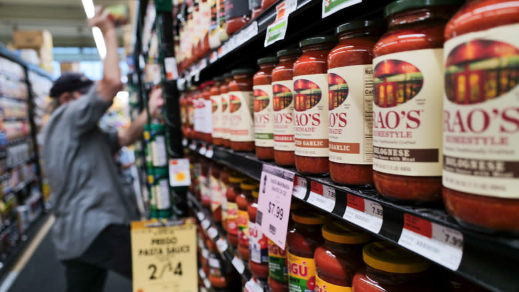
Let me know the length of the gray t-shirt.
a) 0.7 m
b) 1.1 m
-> a)
